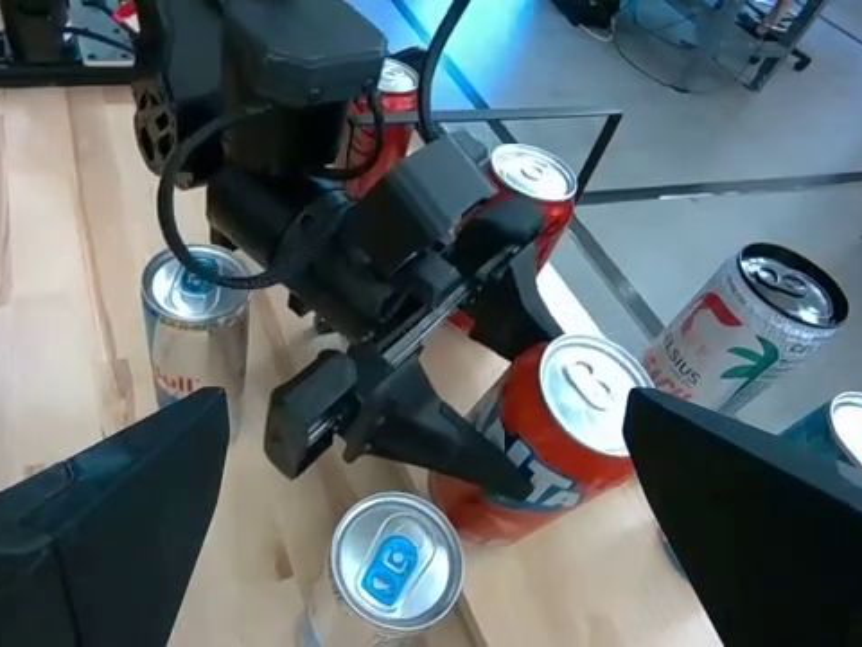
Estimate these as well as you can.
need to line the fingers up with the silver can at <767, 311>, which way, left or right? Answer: right
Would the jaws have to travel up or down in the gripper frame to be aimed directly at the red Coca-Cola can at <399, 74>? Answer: up
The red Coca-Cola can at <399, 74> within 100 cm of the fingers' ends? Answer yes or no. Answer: yes
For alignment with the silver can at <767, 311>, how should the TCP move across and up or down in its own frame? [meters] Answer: right 0.161 m, down 0.033 m
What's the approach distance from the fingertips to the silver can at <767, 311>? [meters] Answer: 0.149 m
